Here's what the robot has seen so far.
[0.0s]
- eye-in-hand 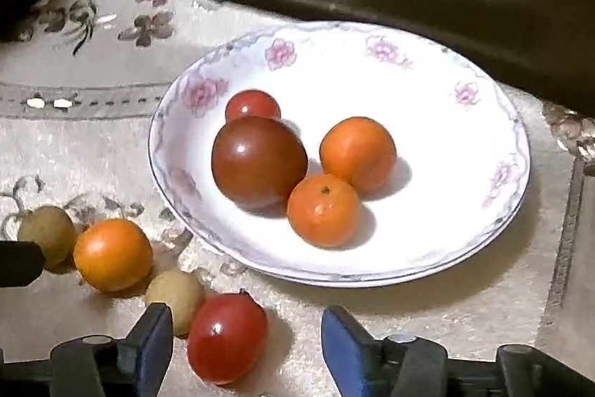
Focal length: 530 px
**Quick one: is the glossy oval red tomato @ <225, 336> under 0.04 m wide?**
yes

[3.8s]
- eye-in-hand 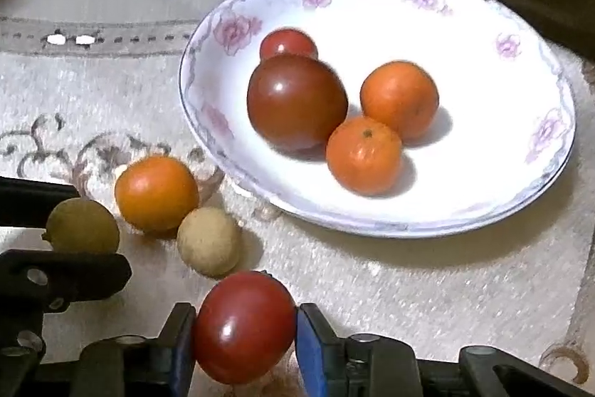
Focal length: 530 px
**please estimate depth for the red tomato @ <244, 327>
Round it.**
roughly 0.13 m

